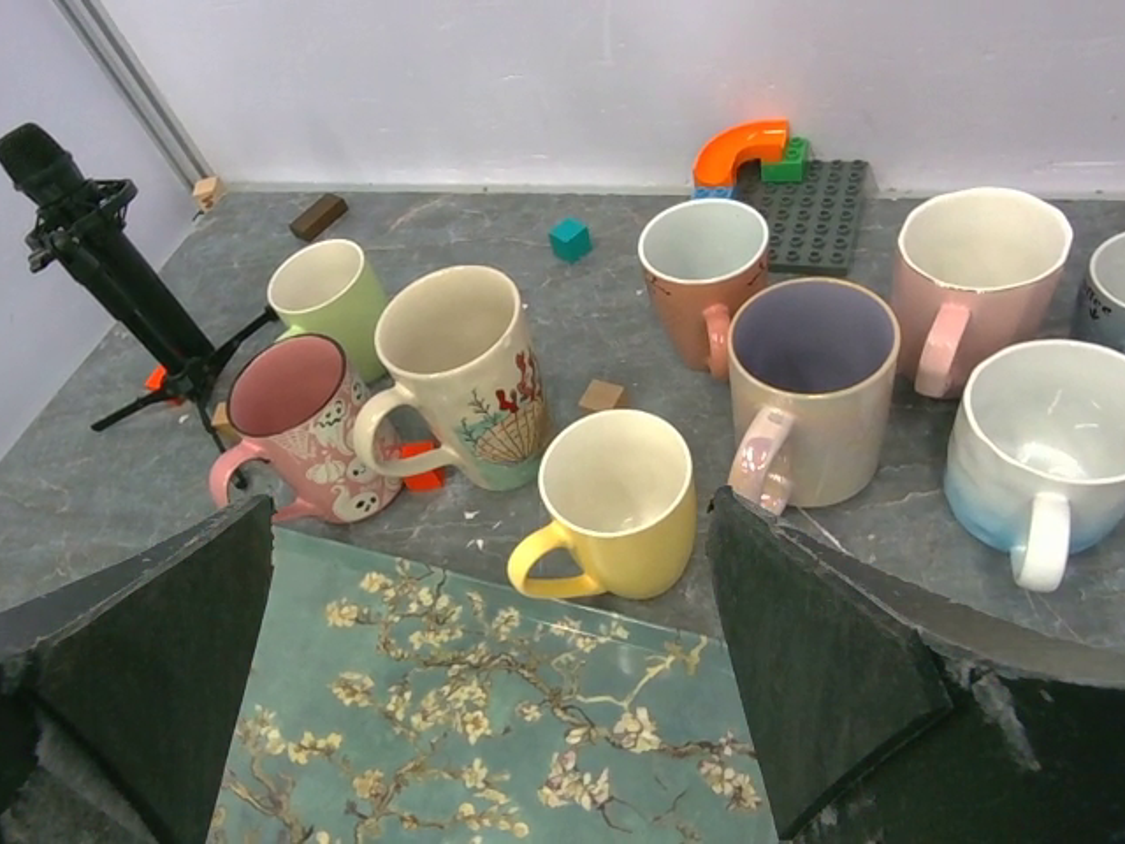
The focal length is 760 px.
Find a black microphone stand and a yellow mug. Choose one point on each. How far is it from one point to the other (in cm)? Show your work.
Black microphone stand: at (99, 248), depth ≈ 60.7 cm
Yellow mug: at (617, 502), depth ≈ 44.9 cm
Difference in the image plane ≈ 43.3 cm
Depth difference = 60.7 - 44.9 = 15.8 cm
Straight-line distance = √(difference in the image plane² + depth difference²) = √(43.3² + 15.8²) = 46.1 cm
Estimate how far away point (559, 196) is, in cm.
73.3
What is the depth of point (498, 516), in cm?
53.1
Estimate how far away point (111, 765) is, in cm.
8.6
